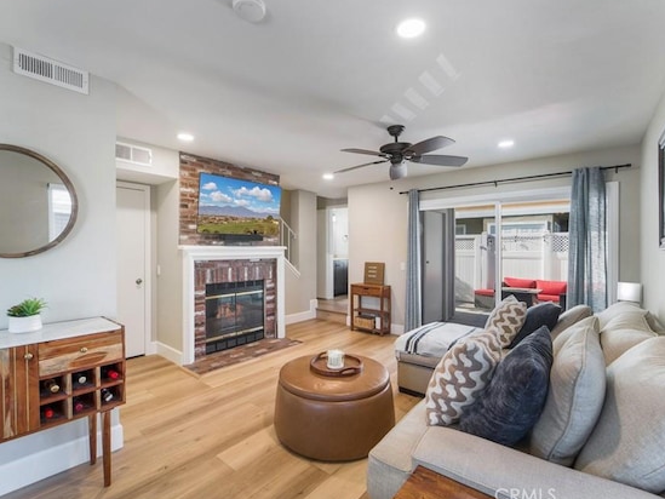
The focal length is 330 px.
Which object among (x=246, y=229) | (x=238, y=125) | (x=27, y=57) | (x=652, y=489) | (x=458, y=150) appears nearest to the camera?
(x=652, y=489)

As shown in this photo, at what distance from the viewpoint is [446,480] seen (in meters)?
1.11

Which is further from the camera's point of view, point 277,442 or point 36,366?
point 277,442

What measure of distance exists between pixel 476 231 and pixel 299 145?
3049mm

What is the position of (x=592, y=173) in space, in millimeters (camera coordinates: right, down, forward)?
(2943, -858, 3760)

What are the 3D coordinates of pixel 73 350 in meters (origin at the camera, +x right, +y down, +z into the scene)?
(-1.40, 0.55, 1.77)

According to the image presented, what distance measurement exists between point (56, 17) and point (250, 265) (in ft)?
11.0

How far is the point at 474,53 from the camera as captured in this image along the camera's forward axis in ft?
6.46

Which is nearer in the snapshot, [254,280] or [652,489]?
[652,489]

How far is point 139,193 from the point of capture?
4.16m

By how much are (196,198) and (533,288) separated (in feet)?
15.5

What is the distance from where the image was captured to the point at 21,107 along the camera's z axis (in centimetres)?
194

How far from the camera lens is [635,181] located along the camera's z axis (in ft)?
11.9

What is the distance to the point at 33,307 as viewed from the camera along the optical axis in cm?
184

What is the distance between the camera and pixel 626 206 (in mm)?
3658

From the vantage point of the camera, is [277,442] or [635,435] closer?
[635,435]

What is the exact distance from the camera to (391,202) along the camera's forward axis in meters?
5.47

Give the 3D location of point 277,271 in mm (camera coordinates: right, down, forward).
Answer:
(-835, 339, 5013)

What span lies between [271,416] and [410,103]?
110 inches

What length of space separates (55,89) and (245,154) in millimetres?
2101

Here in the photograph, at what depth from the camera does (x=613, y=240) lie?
146 inches

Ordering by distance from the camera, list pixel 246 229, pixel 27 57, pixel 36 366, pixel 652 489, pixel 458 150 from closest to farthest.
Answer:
pixel 652 489 → pixel 36 366 → pixel 27 57 → pixel 458 150 → pixel 246 229

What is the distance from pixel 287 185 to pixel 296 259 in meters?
1.42
